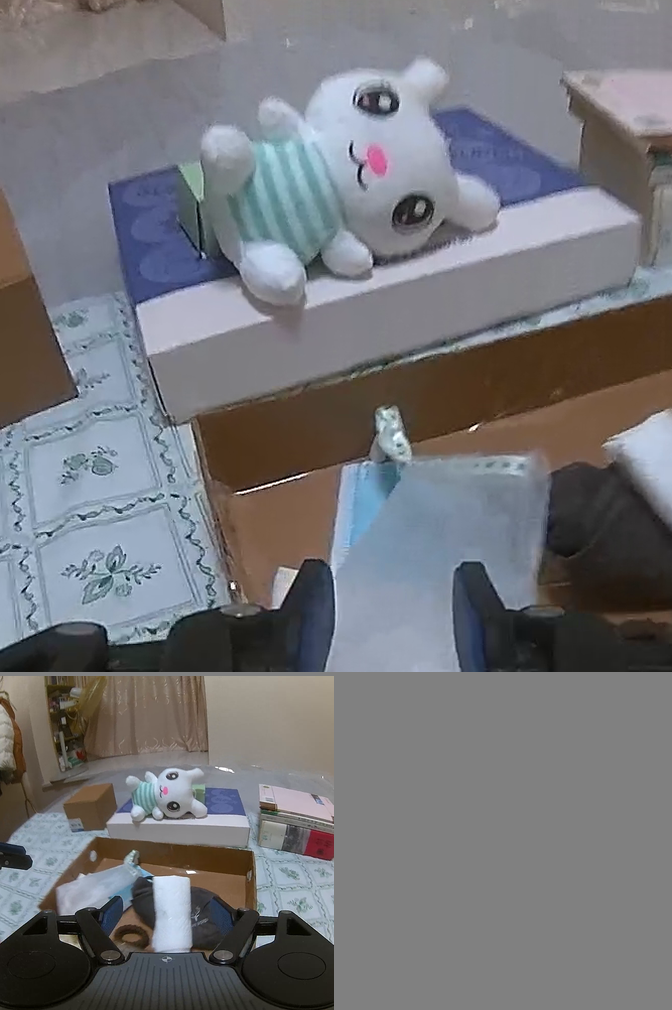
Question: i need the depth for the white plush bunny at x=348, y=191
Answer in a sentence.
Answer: The white plush bunny at x=348, y=191 sits about 17.7 inches away.

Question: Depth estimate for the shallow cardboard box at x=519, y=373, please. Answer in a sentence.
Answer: The shallow cardboard box at x=519, y=373 sits about 16.6 inches away.

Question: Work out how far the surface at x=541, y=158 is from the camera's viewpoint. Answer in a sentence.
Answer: That's 23.8 inches.

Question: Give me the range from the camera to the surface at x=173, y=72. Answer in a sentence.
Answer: The surface at x=173, y=72 sits about 42.0 inches away.

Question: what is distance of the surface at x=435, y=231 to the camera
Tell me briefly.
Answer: Roughly 20.2 inches from the viewpoint.

